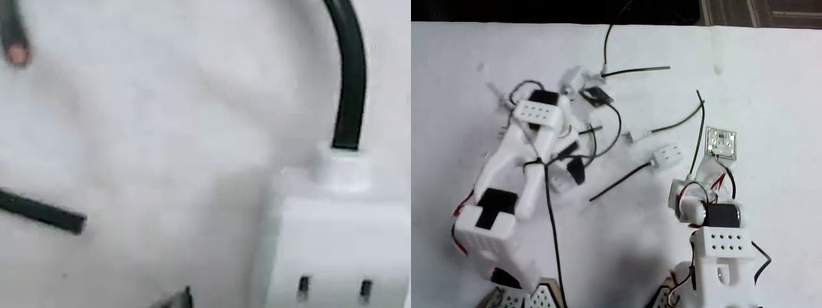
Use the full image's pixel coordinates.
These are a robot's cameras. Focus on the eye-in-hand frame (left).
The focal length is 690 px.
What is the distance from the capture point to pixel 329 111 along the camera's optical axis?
139 mm

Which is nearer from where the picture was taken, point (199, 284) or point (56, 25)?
point (56, 25)

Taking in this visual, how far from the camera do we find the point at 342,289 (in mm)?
139

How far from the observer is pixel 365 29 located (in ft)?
0.434

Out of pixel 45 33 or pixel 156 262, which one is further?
pixel 156 262

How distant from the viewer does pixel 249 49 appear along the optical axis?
135mm

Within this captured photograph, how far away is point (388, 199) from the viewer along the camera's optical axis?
0.452ft

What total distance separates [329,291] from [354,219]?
0.017 metres

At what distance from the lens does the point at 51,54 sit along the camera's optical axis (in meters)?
0.137

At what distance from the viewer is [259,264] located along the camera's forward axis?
0.472ft

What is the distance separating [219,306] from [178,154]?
0.040m

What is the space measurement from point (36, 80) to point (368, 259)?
0.246 feet

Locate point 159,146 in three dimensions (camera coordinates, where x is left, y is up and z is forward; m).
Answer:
(0.010, 0.002, 0.144)

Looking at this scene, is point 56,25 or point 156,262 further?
point 156,262

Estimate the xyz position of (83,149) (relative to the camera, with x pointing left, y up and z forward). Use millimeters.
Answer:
(25, 1, 145)

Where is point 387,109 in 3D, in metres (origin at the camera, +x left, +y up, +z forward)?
(-0.037, 0.009, 0.139)

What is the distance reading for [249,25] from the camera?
0.436 feet

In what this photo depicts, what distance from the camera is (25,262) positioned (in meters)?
0.156
